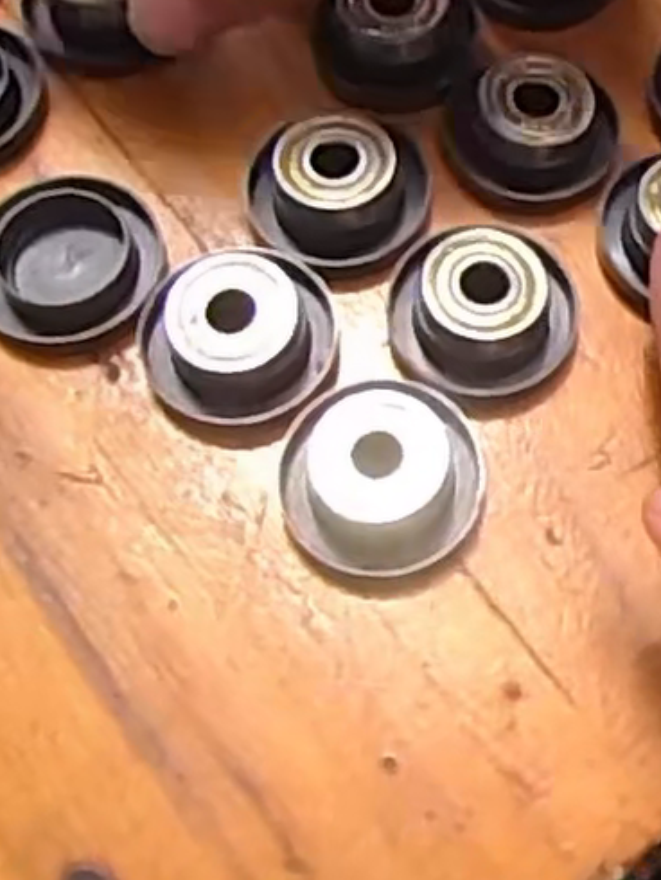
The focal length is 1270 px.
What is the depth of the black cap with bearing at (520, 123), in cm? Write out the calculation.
Opposite edges: (442, 132), (618, 132)
Real size ≈ 3.3 cm
Apparent size = 618 − 442 = 176 px
Depth = focal length × real size ÷ apparent size = 1270 × 3.3 ÷ 176 = 23.8 cm
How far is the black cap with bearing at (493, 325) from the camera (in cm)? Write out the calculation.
Opposite edges: (387, 315), (576, 315)
Real size ≈ 3.2 cm
Apparent size = 576 − 387 = 189 px
Depth = focal length × real size ÷ apparent size = 1270 × 3.2 ÷ 189 = 21.5 cm
